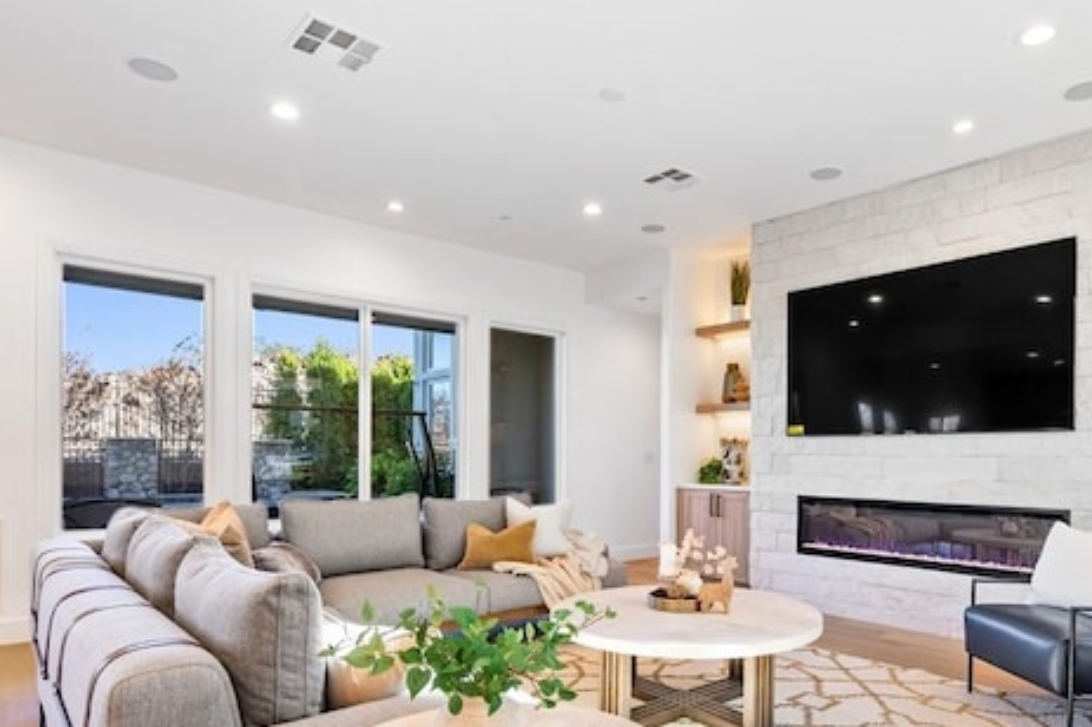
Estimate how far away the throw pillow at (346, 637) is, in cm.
167.3
